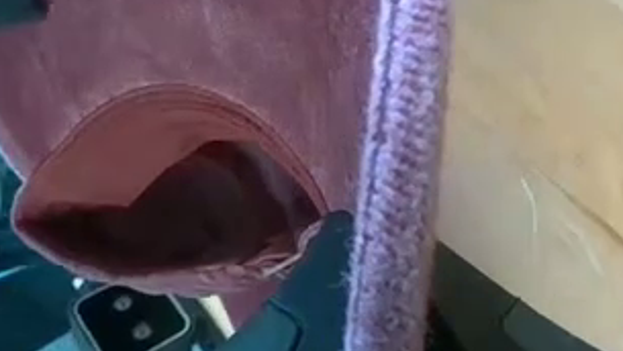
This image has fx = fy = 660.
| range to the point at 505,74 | 16 cm |
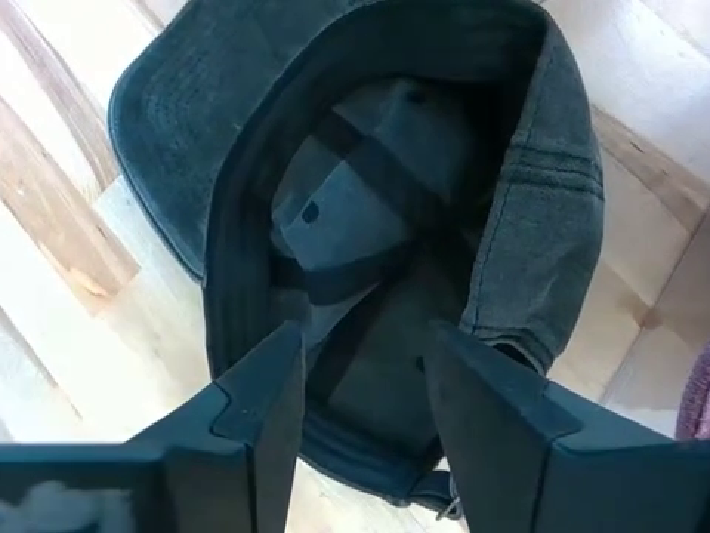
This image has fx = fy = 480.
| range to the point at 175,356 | 26 cm |
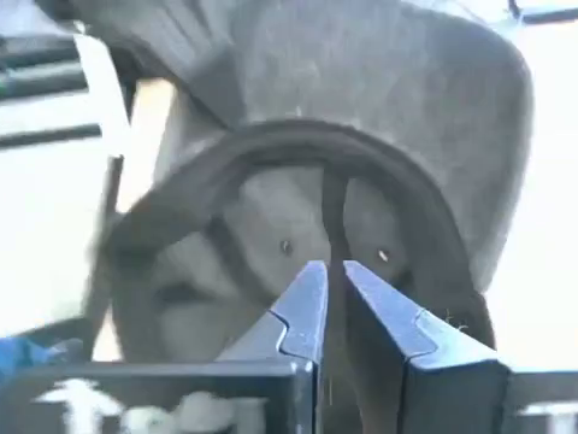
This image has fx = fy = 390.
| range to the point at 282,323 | 7 cm |
